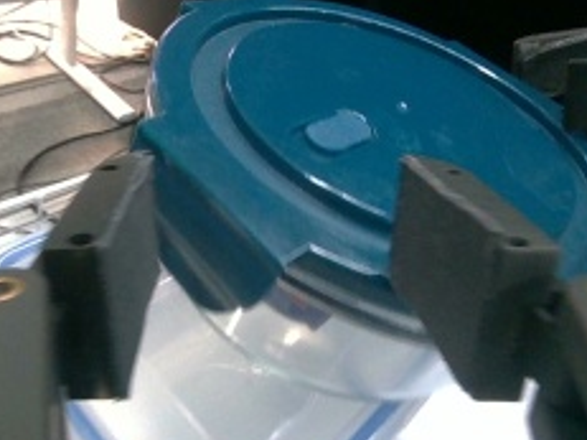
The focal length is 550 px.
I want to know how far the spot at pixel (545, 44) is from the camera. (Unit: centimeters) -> 22.8 cm.
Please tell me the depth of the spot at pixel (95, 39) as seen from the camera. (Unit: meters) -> 2.027 m.
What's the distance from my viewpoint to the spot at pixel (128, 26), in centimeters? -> 215.6 cm.
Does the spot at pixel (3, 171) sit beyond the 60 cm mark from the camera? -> Yes.
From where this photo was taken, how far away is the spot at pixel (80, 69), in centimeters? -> 181.5 cm.
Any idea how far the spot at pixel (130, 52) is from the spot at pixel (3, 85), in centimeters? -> 49.8 cm.
